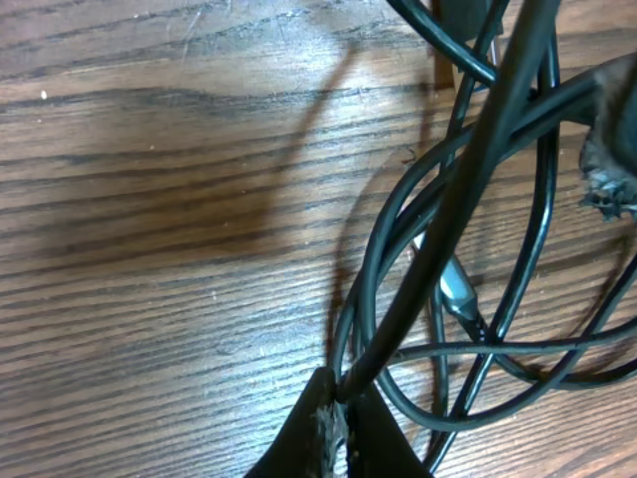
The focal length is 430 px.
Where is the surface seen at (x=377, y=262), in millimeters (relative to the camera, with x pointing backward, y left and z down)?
(-112, -16, 6)

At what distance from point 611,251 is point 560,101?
78 millimetres

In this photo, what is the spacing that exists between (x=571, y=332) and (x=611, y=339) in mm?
14

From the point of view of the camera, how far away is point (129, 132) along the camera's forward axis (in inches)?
4.44

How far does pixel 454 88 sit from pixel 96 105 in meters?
0.095

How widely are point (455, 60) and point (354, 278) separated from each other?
6.7cm

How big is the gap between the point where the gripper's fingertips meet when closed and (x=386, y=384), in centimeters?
4.5

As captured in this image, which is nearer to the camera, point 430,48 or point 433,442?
point 430,48

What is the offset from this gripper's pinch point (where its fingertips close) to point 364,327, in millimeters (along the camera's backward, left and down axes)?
(-20, -6, -10)

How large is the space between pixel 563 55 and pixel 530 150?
0.097 feet

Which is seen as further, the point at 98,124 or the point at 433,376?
the point at 433,376

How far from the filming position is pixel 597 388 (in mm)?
157

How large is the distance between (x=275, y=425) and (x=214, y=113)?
96 mm

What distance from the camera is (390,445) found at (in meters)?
0.061

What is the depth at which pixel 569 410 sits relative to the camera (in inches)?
6.19

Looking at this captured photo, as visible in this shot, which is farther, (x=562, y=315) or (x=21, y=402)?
(x=562, y=315)

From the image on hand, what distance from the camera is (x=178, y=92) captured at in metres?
0.112

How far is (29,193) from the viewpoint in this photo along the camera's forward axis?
0.113m

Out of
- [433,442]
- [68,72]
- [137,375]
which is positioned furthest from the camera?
[433,442]

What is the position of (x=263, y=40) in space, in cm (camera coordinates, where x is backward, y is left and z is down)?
(-11.2, 1.4, -5.1)

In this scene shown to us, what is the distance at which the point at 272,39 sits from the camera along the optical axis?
4.42 inches

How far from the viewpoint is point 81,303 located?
0.397ft

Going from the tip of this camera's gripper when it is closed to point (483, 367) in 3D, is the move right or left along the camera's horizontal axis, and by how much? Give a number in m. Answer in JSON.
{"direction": "right", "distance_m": 0.050}

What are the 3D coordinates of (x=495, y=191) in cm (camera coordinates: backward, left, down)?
(-13.2, -5.6, -1.5)

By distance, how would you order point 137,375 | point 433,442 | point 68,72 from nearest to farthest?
point 68,72 < point 137,375 < point 433,442

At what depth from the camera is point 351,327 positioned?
13.1 cm

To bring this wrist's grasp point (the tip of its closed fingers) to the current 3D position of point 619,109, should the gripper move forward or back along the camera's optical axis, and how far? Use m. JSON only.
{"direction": "back", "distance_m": 0.022}
